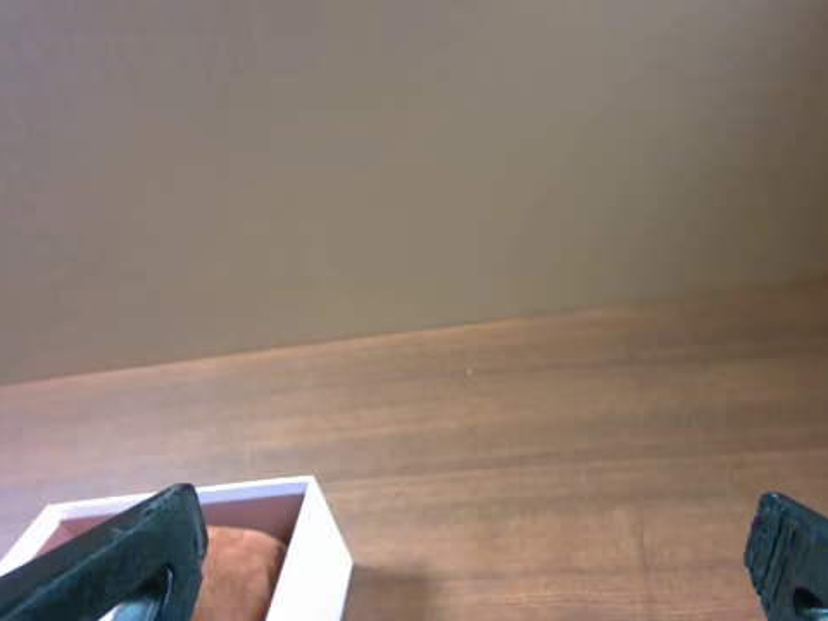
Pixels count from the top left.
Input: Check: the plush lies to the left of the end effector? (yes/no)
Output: yes
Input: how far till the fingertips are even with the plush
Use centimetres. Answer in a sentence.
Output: Only counting the approach direction, the plush is forward of the fingertip plane by 16.2 cm.
